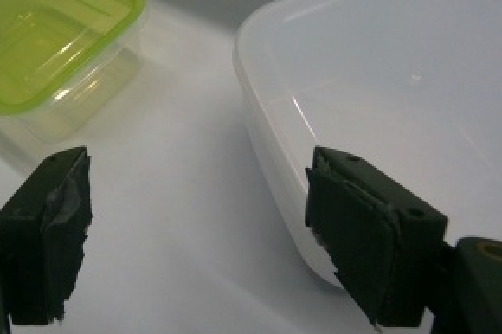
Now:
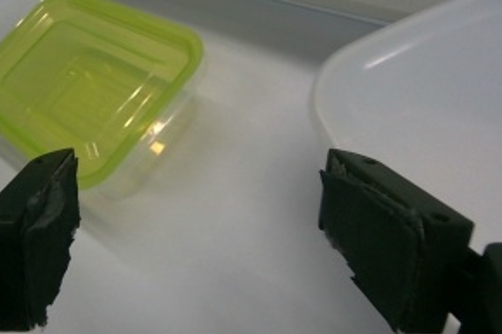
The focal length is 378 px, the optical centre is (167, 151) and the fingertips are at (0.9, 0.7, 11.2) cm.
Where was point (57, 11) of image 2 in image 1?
out of view
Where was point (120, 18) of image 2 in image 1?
out of view
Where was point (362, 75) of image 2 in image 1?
[280, 28]
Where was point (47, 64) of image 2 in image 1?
out of view
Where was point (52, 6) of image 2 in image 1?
out of view
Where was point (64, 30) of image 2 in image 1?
out of view
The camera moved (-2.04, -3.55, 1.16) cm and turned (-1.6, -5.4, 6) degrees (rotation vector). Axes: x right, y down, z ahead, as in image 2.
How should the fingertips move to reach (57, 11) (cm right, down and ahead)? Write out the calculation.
In image 1: out of view, so can't triangulate
Depth ≈ 26.8 cm
Right of the camera ≈ -7.8 cm
Down from the camera ≈ -10.1 cm
From the fingertips = (right, down, depth) - fingertips = (-7.8, -10.1, 26.8) - (0.9, 0.7, 11.2) = (-8.7, -10.8, 15.6) cm
Between the fingers? no
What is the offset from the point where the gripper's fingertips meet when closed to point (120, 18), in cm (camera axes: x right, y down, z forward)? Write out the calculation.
In image 1: out of view, so can't triangulate
Depth ≈ 23.8 cm
Right of the camera = (x - centre x) * depth / focal length = (120 - 167) * 23.8 / 378 = -3.0 cm
Down from the camera = (y - centre y) * depth / focal length = (18 - 151) * 23.8 / 378 = -8.4 cm
From the fingertips = (right, down, depth) - fingertips = (-3.0, -8.4, 23.8) - (0.9, 0.7, 11.2) = (-3.9, -9.1, 12.6) cm
Between the fingers? no
